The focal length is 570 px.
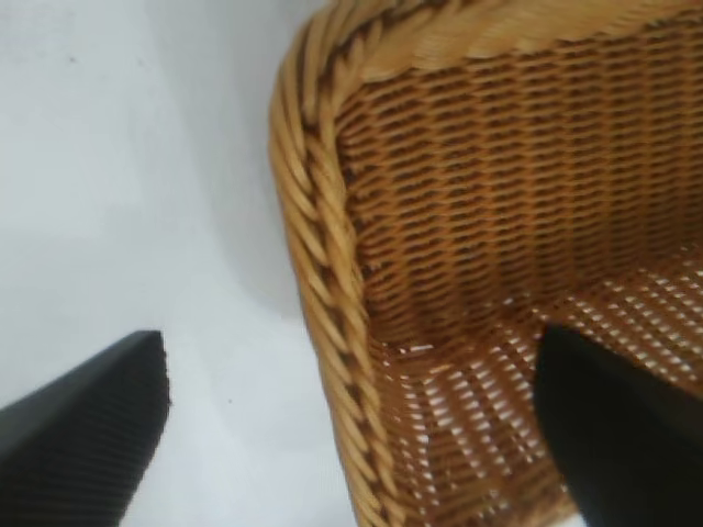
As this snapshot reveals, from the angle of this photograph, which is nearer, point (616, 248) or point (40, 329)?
point (40, 329)

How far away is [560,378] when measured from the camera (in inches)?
4.39

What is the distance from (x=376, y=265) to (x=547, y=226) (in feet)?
0.289

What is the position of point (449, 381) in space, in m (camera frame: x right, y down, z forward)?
(0.041, 0.060, 0.257)

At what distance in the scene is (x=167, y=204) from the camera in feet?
0.702

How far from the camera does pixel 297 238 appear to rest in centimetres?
13.9

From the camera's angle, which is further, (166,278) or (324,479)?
(324,479)

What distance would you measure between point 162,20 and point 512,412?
0.204m

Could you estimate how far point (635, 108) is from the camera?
0.865 feet

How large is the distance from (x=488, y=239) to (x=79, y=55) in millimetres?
178

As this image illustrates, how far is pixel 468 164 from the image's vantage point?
244 mm

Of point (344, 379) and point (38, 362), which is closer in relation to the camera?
point (344, 379)

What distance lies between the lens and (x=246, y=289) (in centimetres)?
23.5

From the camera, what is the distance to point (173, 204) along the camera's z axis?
215 mm

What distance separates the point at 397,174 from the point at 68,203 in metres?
0.123

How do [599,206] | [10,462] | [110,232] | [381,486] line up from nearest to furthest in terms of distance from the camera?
1. [10,462]
2. [381,486]
3. [110,232]
4. [599,206]

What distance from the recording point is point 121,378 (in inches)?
3.96

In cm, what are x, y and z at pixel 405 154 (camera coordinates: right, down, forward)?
(1.9, -3.9, 23.2)

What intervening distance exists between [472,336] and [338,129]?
12.1 cm

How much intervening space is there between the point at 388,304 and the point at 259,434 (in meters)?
0.086

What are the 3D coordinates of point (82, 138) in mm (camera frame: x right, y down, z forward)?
(-95, -38, 197)

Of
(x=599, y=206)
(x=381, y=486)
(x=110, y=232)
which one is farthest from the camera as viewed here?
(x=599, y=206)

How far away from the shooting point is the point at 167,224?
0.216 m
